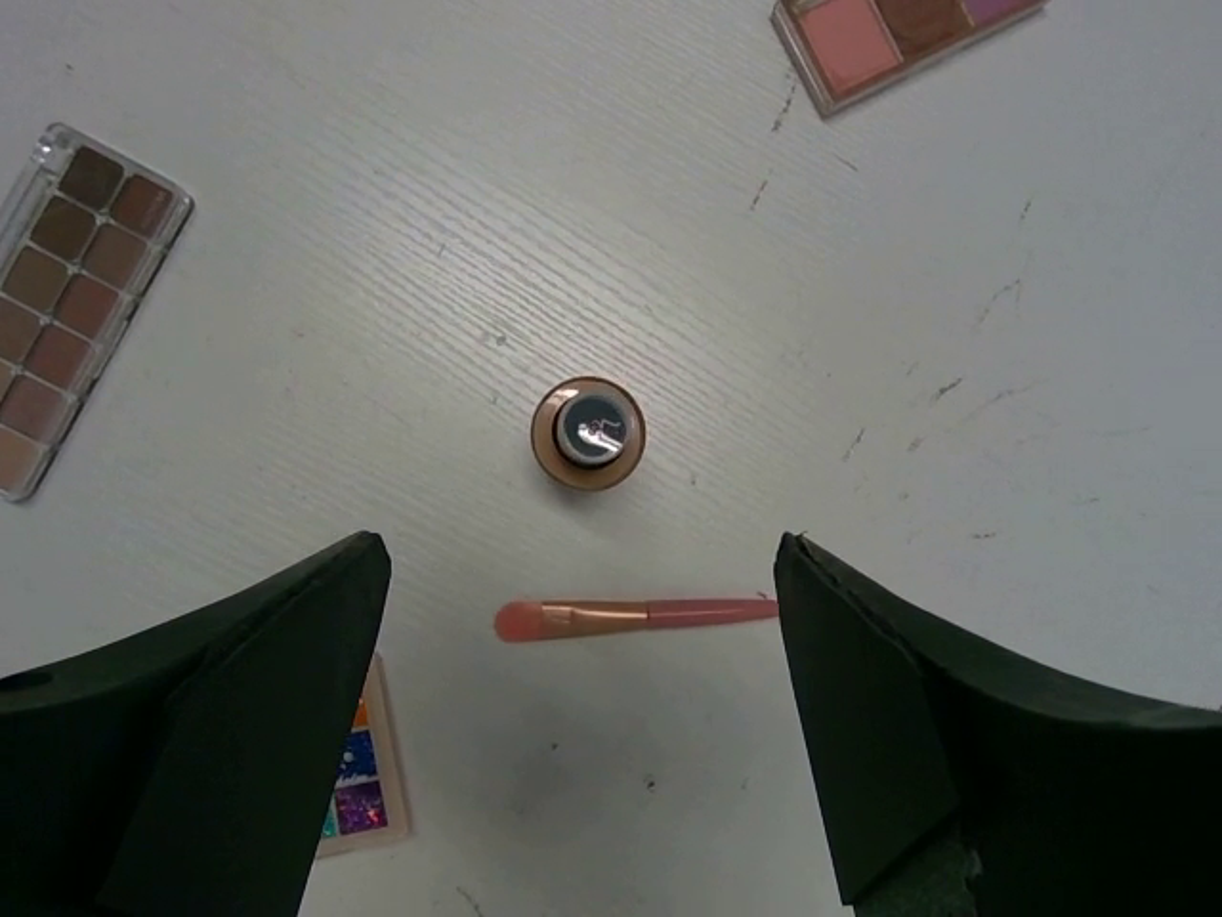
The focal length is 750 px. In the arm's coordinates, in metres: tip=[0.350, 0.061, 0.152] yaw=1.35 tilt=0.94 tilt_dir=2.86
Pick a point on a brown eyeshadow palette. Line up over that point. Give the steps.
Brown eyeshadow palette: pixel (90, 220)
Where the gripper would land: (569, 531)
Offset right in the image ≈ -0.177 m
Offset up in the image ≈ 0.114 m
Image right, in the arm's axes = (cos(yaw), sin(yaw)) = (cos(1.35), sin(1.35)) = (0.219, 0.976)
Image up, in the arm's axes = (-sin(yaw), cos(yaw)) = (-0.976, 0.219)
Move = offset right * image right + offset up * image up = -0.177 * (0.219, 0.976) + 0.114 * (-0.976, 0.219) = (-0.150, -0.148) m
Goal = tip + move = (0.350, 0.061) + (-0.150, -0.148) = (0.200, -0.087) m
Distance to move = sqrt((-0.150)^2 + (-0.148)^2) = 0.211 m
Lined up before the move (within 0.02 m)? 0.211 >= 0.02, so no
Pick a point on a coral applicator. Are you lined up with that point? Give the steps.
Coral applicator: pixel (524, 621)
Where the gripper would land: (569, 531)
Offset right in the image ≈ -0.017 m
Offset up in the image ≈ -0.034 m
Image right, in the arm's axes = (cos(yaw), sin(yaw)) = (cos(1.35), sin(1.35)) = (0.219, 0.976)
Image up, in the arm's axes = (-sin(yaw), cos(yaw)) = (-0.976, 0.219)
Move = offset right * image right + offset up * image up = -0.017 * (0.219, 0.976) + (-0.034) * (-0.976, 0.219) = (0.029, -0.024) m
Goal = tip + move = (0.350, 0.061) + (0.029, -0.024) = (0.379, 0.037) m
Distance to move = sqrt(0.029^2 + (-0.024)^2) = 0.038 m
Lined up (within 0.02 m)? 0.038 >= 0.02, so no
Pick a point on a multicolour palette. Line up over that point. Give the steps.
Multicolour palette: pixel (850, 48)
Where the gripper would land: (569, 531)
Offset right in the image ≈ 0.108 m
Offset up in the image ≈ 0.188 m
Image right, in the arm's axes = (cos(yaw), sin(yaw)) = (cos(1.35), sin(1.35)) = (0.219, 0.976)
Image up, in the arm's axes = (-sin(yaw), cos(yaw)) = (-0.976, 0.219)
Move = offset right * image right + offset up * image up = 0.108 * (0.219, 0.976) + 0.188 * (-0.976, 0.219) = (-0.160, 0.147) m
Goal = tip + move = (0.350, 0.061) + (-0.160, 0.147) = (0.190, 0.208) m
Distance to move = sqrt((-0.160)^2 + 0.147^2) = 0.217 m
Lined up before the move (within 0.02 m)? 0.217 >= 0.02, so no
